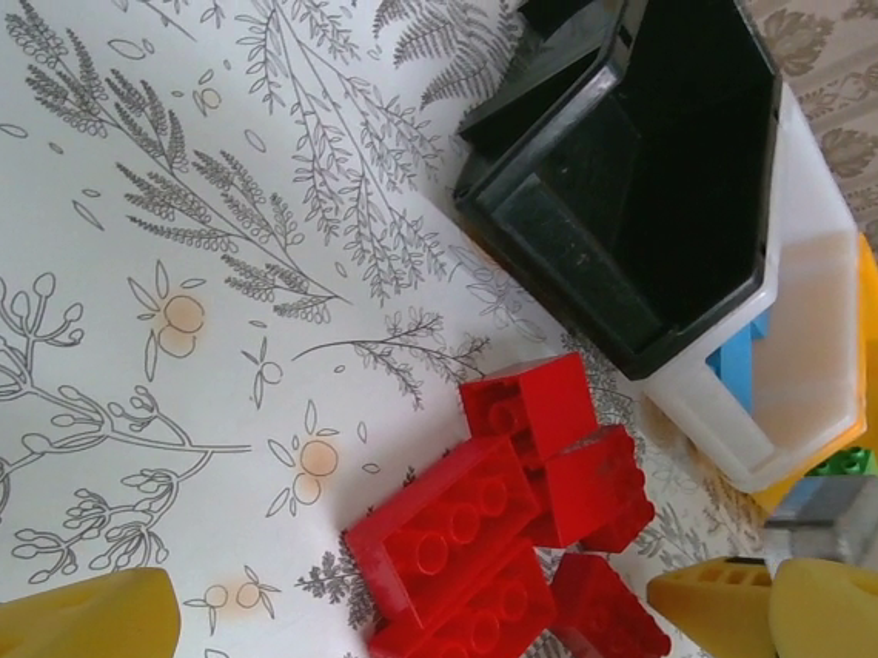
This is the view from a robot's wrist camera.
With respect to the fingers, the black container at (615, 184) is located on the right.
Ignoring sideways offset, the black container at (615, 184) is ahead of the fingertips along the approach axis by 0.27m.
